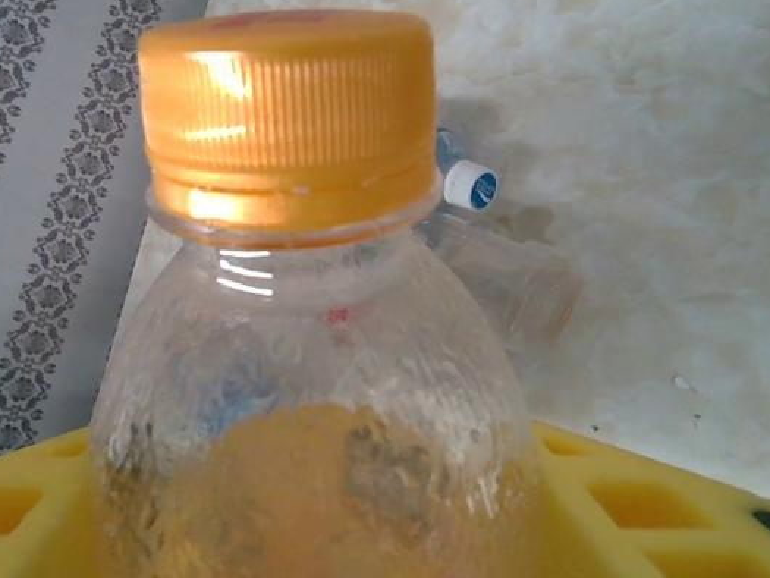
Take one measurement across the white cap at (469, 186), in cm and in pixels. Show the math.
True size ≈ 2.9 cm
Opposite edges: (461, 207), (478, 165)
Size in pixels = √((478 − 461)² + (207 − 165)²) = 45 px
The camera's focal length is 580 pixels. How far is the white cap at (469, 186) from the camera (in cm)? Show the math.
Depth = focal length × true size ÷ size in pixels = 580 × 2.9 ÷ 45 = 37.4 cm
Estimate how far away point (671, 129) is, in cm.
33.4
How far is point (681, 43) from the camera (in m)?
0.342
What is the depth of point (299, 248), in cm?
6.9
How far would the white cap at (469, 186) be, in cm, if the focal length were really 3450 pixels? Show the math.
Depth = focal length × true size ÷ size in pixels = 3450 × 2.9 ÷ 45 = 222.3 cm
